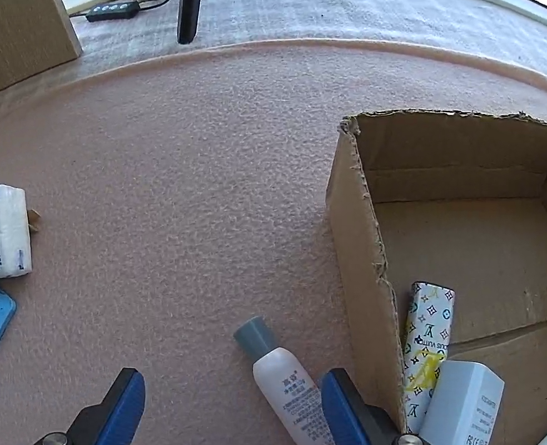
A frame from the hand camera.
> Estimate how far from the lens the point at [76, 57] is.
0.274 metres from the camera.
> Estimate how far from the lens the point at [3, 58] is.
0.244 metres from the camera.
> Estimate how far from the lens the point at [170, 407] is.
0.138 metres from the camera.
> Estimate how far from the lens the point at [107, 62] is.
0.264 metres from the camera.
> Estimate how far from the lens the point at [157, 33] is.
0.280 metres from the camera.
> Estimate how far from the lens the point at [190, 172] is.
0.197 metres from the camera.
